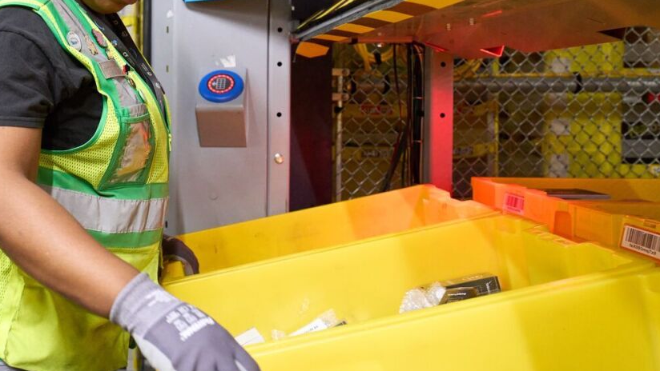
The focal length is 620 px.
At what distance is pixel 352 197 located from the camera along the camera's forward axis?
336 cm

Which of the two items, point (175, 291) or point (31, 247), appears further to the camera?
point (175, 291)

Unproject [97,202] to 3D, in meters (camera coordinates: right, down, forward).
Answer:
(-0.40, 0.03, 1.04)

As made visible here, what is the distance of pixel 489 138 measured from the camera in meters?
3.32

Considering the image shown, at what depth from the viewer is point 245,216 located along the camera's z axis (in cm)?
229

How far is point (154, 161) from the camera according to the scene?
1142mm

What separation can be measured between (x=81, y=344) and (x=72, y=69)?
19.6 inches

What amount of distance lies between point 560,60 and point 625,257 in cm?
298

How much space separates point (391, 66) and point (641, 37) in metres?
1.41

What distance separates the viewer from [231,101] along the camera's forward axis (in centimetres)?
212

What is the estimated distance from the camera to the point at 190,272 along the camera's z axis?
1.51 meters

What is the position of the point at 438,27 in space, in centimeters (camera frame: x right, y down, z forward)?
(25, -37, 146)

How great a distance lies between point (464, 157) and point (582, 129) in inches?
35.9

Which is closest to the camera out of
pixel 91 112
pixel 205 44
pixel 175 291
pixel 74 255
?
pixel 74 255

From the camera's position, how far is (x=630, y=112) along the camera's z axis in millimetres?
3907

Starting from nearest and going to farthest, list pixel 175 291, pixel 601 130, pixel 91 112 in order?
pixel 91 112 → pixel 175 291 → pixel 601 130

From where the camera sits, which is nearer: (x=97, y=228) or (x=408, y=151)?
(x=97, y=228)

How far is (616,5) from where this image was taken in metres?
1.09

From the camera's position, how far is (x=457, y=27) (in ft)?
4.74

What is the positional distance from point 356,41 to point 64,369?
117 centimetres

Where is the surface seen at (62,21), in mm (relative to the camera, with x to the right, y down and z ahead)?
(-438, -269, 952)

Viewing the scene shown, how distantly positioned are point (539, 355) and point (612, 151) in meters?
3.22

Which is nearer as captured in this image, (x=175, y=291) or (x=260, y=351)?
(x=260, y=351)
